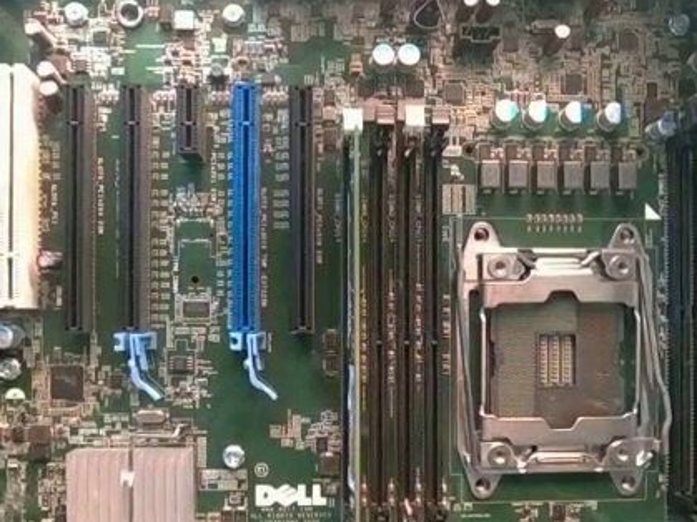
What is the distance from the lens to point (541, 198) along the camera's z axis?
25.3cm

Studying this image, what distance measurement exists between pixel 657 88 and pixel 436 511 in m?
0.182

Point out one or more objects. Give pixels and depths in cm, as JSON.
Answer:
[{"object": "socket", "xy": [554, 354], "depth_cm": 24.5}]

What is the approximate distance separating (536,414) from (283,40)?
170 mm

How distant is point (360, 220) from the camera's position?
24.5cm

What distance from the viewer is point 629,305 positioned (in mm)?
244

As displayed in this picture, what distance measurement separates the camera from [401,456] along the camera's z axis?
0.780 feet

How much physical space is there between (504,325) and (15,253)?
0.177 m

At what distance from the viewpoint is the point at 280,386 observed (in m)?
0.242

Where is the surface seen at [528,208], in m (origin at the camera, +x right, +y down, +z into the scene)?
(0.068, -0.020, 0.252)

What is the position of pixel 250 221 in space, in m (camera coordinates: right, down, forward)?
(-0.036, -0.014, 0.241)

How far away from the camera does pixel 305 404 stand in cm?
24.1

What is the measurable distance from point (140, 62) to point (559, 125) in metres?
0.160

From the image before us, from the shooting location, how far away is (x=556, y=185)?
0.830 ft

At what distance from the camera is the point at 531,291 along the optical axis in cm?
24.2
